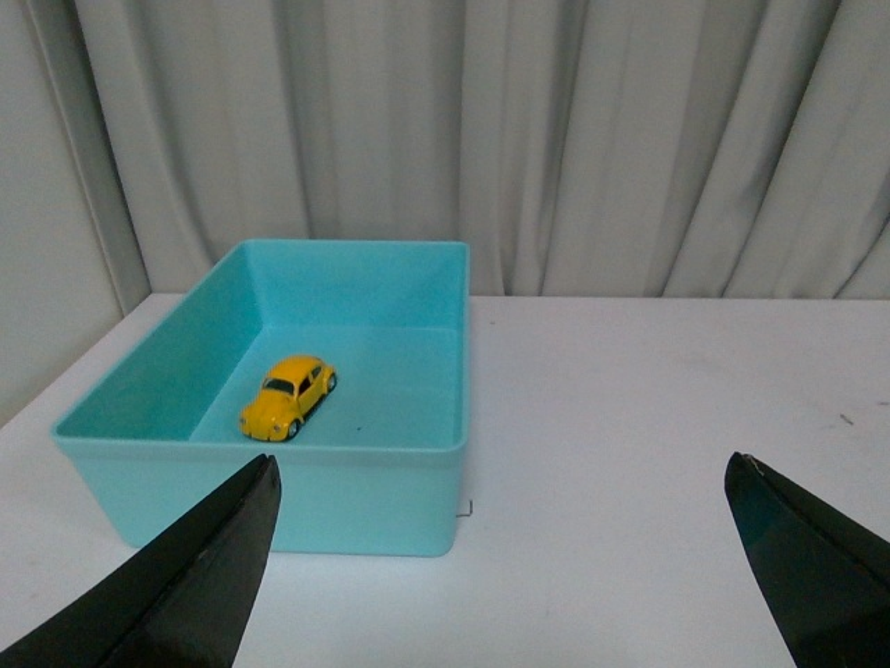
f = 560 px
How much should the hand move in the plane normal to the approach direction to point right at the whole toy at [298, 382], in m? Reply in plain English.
In the gripper frame, pointing the fingers straight at the whole toy at [298, 382] calls for a shift of 0.127 m to the left and 0.185 m down.
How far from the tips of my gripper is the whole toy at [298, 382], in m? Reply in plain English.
The distance separating the whole toy at [298, 382] from the fingertips is 0.373 m.
